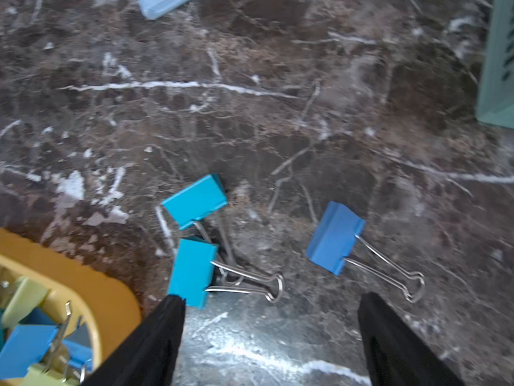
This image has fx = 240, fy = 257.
Measured horizontally, which side edge of the photo is a longer distance from the shallow yellow plastic storage box at (101, 298): left or right?
A) right
B) left
-> A) right
Suppose you stand behind the camera facing the same way. Which shoulder, right or left, is the shallow yellow plastic storage box at (101, 298) farther from?
A) left
B) right
-> B) right
Turned upside down, would this picture show the blue clip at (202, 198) on the gripper's right?
A) no
B) yes
-> B) yes
A gripper heading camera-left to come level with the blue clip halts here. Which error is this, stopped short or overshot?
A) stopped short
B) overshot
-> A) stopped short
